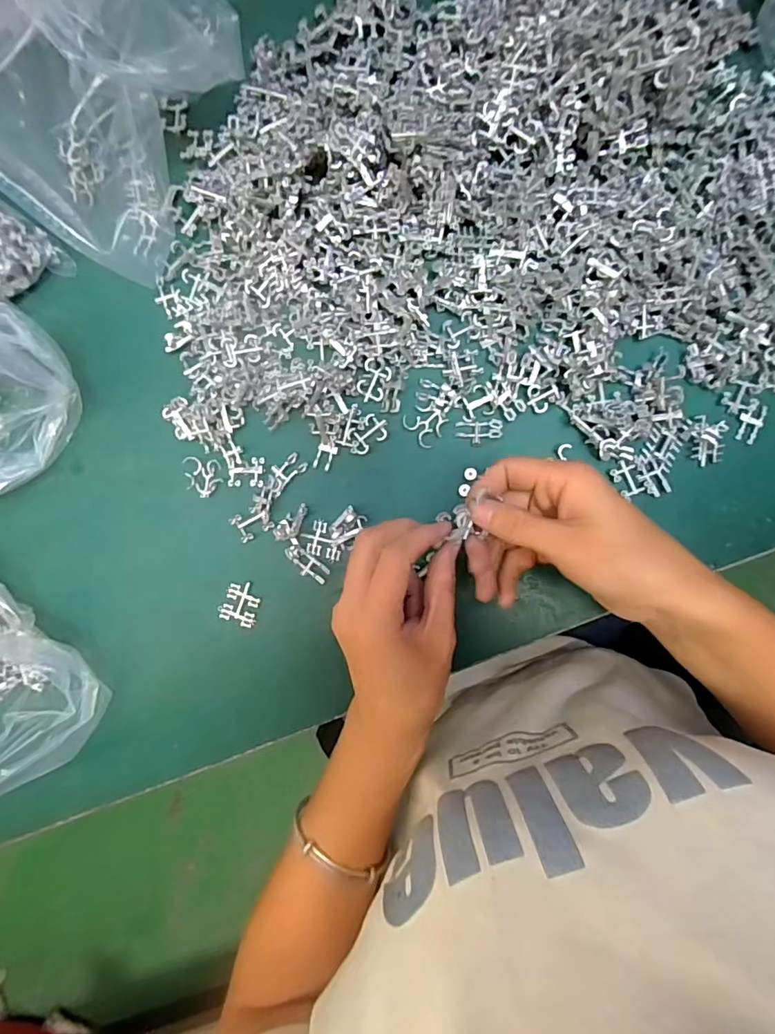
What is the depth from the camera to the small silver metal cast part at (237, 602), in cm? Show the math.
Edge pixels: (246, 582), (246, 629)
Actual size across the view ≈ 3.4 cm
Apparent size = 629 - 582 = 47 px
Focal length ≈ 500 px
Depth = focal length · actual size / apparent size = 500 · 3.4 / 47 = 36.2 cm
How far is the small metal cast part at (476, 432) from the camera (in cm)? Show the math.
Edge pixels: (454, 431), (503, 431)
Actual size across the view ≈ 3.5 cm
Apparent size = 503 - 454 = 49 px
Depth = focal length · actual size / apparent size = 500 · 3.5 / 49 = 35.7 cm
